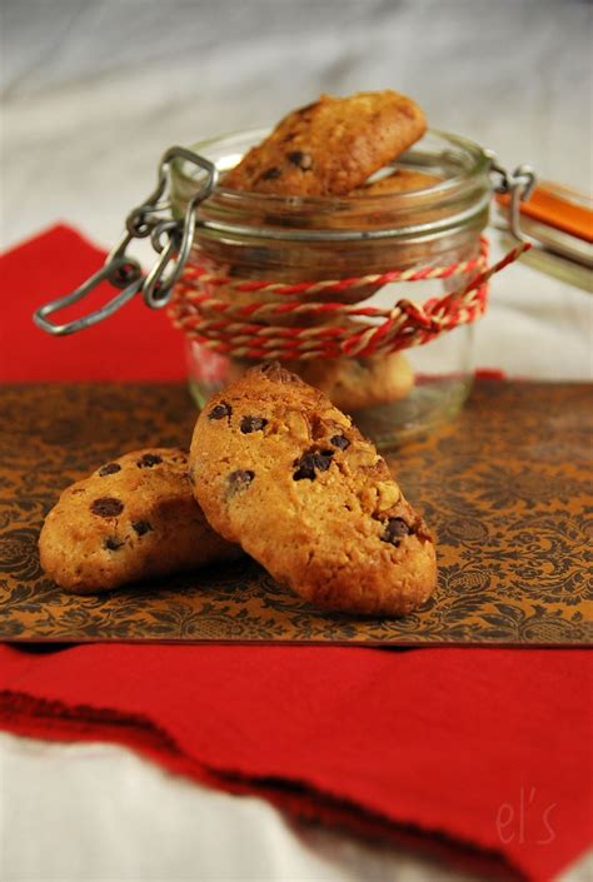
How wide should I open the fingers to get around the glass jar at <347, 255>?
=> Approximately 4.0 in.
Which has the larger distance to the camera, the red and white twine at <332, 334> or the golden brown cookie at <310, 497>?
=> That's the red and white twine.
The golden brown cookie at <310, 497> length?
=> I make the golden brown cookie at <310, 497> about 3.0 in.
